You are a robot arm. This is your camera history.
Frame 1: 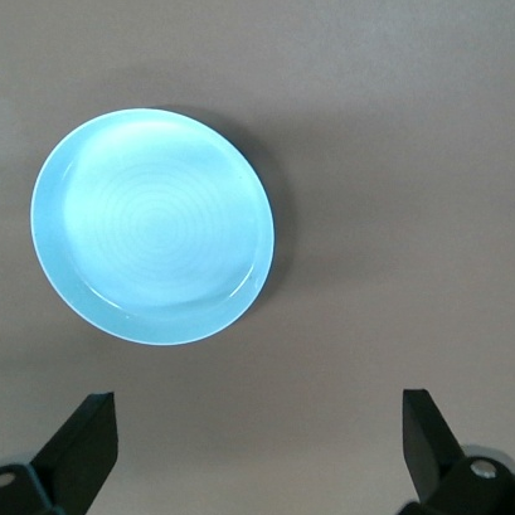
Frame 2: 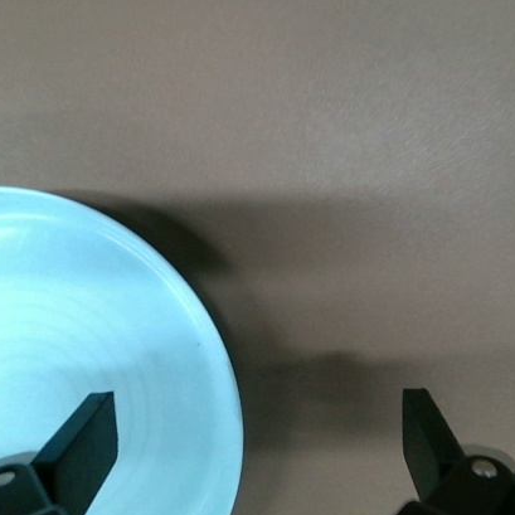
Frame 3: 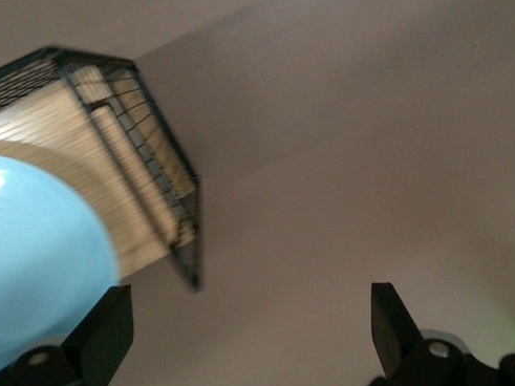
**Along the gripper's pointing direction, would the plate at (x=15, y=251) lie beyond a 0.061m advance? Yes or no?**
Yes.

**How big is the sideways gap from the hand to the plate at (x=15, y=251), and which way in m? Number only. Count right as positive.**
-0.173

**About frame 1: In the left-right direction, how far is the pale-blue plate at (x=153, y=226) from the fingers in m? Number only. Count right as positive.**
-0.097

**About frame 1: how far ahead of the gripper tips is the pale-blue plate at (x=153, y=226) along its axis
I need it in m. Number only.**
0.228

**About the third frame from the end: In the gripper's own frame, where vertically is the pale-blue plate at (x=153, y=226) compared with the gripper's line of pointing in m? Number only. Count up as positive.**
0.031

